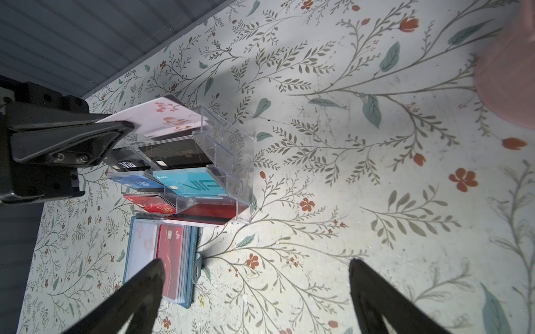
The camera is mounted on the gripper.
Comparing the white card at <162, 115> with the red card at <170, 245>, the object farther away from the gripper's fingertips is the red card.
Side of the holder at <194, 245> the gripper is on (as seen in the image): right
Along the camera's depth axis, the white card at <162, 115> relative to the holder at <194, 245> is closer.
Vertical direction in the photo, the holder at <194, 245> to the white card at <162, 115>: up.
